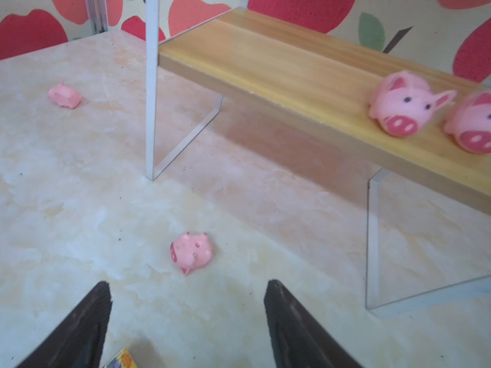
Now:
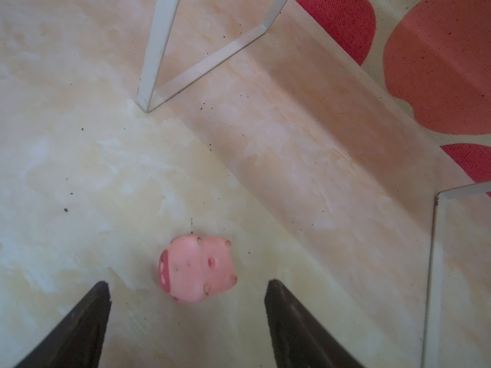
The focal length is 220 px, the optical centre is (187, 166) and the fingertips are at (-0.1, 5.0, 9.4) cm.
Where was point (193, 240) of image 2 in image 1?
[185, 235]
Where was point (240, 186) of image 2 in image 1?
[215, 208]
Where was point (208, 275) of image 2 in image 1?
[196, 250]
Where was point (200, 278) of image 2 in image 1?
[191, 251]
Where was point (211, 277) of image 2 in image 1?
[198, 251]
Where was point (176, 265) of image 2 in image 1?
[177, 247]
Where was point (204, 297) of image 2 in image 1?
[195, 260]
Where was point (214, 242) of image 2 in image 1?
[198, 234]
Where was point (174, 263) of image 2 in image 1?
[176, 246]
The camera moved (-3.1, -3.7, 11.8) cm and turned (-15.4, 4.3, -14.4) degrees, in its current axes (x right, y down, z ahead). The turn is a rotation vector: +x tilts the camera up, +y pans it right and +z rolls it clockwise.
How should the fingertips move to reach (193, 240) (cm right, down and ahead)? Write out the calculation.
In image 1: (185, 235)
Lens distortion: small
With the camera's turn undone = (185, 235) rotated by (15.4, -4.3, 14.4) degrees = (160, 170)
Parallax in y = 170 - 240 = -70 px
Pixels from centre = 170 - 166 = 4 px
Depth = (focal length × move down - pixels from centre × move ahead) / parallax = (220 × (-3.7) - 4 × 11.8) / (-70) = (-814 - 47.2) / (-70) = -861.2 / (-70) = 12.3 cm
Right of the camera ≈ 0.3 cm
Down from the camera ≈ 3.9 cm
Offset = (right, down, depth) - fingertips = (0.3, 3.9, 12.3) - (-0.1, 5.0, 9.4) = (0.4, -1.1, 2.9) cm
Between the fingers? no
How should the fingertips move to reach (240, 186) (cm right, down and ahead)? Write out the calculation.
In image 1: (215, 208)
Lens distortion: small
With the camera's turn undone = (215, 208) rotated by (15.4, -4.3, 14.4) degrees = (194, 152)
Parallax in x = 194 - 240 = -46 px
Pixels from centre = 194 - 187 = 7 px
Depth = (focal length × move right - pixels from centre × move ahead) / parallax = (220 × (-3.1) - 7 × 11.8) / (-46) = (-682 - 82.6) / (-46) = -764.6 / (-46) = 16.6 cm
Right of the camera = (x - centre x) × depth / focal length = (240 - 187) × 16.6 / 220 = 4.0 cm
Down from the camera = (y - centre y) × depth / focal length = (186 - 166) × 16.6 / 220 = 1.5 cm
Offset = (right, down, depth) - fingertips = (4.0, 1.5, 16.6) - (-0.1, 5.0, 9.4) = (4.1, -3.5, 7.2) cm
Between the fingers? no
